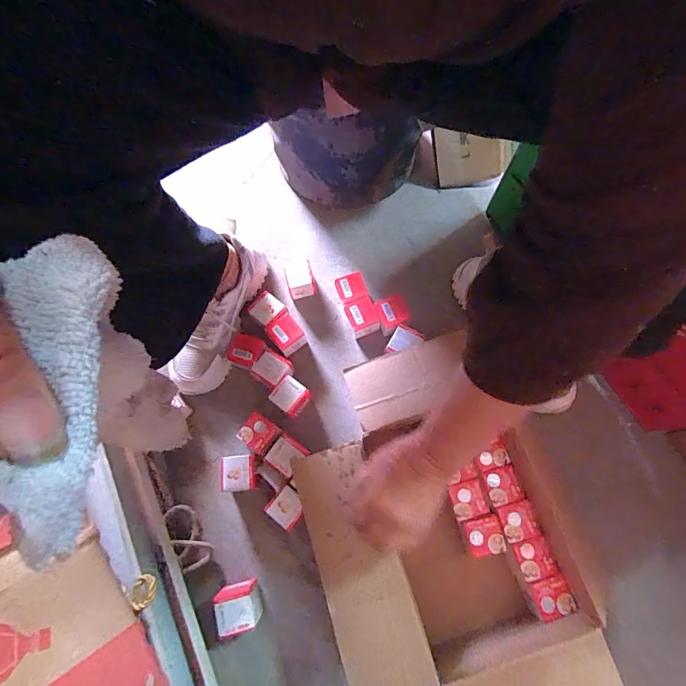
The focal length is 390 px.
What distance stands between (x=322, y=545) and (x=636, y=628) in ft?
1.288

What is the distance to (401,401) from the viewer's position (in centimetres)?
47.7

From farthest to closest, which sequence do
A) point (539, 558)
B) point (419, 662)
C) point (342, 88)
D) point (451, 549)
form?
point (451, 549)
point (539, 558)
point (419, 662)
point (342, 88)

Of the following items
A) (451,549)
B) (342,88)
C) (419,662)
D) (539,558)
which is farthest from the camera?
(451,549)

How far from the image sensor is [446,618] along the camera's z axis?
47.9 cm

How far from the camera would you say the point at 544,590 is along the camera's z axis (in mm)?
450

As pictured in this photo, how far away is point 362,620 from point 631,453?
1.335 ft

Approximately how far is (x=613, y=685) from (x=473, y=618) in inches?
5.59

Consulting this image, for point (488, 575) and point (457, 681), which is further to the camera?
point (488, 575)

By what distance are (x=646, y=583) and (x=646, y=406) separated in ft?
0.718

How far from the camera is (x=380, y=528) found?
0.372m

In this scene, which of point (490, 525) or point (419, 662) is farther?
point (490, 525)

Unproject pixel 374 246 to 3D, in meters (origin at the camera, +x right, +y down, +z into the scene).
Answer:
(0.052, -0.161, 0.651)

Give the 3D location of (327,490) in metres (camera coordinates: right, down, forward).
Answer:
(-0.018, 0.169, 0.450)

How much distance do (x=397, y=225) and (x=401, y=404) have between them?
33.0 cm

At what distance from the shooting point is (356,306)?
0.570 meters

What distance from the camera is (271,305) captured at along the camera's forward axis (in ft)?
1.886

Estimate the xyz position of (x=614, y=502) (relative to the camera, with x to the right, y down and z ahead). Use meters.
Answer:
(0.351, 0.205, 0.504)

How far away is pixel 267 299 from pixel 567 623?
20.82 inches

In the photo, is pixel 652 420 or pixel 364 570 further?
pixel 652 420

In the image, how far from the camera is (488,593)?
0.492 meters

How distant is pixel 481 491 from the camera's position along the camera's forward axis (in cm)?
48.5

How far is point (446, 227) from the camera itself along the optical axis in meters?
0.647
